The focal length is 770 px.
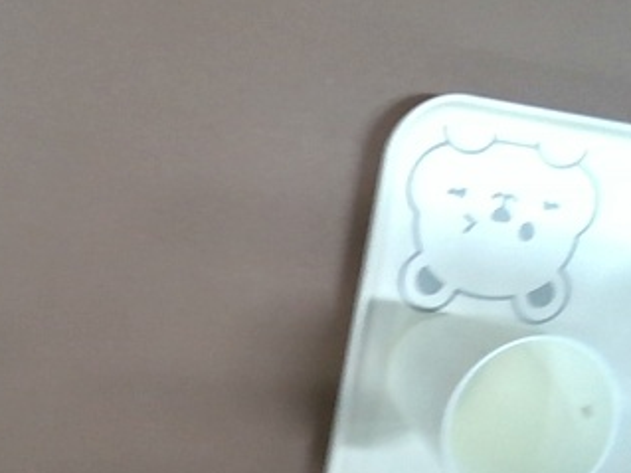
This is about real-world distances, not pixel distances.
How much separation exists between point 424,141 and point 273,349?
0.398ft

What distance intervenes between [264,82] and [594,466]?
0.219 metres

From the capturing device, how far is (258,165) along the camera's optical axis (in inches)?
14.09

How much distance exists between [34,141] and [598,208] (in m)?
0.278

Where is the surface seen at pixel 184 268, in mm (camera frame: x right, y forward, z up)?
(-61, 352, -15)

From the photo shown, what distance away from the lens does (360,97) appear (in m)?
0.370

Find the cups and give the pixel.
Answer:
(531, 426)

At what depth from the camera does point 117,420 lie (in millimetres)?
350

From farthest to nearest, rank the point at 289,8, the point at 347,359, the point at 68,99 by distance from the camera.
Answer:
the point at 347,359 > the point at 289,8 > the point at 68,99

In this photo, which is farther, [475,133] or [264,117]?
[475,133]

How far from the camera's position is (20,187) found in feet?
1.068

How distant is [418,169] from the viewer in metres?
0.378

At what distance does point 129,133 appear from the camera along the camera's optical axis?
0.338m

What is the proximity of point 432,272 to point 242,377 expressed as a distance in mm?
106

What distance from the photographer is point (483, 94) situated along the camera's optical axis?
388 millimetres

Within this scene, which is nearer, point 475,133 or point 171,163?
point 171,163

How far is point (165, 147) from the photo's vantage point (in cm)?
34.4

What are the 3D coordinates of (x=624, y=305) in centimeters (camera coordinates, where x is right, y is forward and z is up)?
(15.9, 42.4, -3.7)
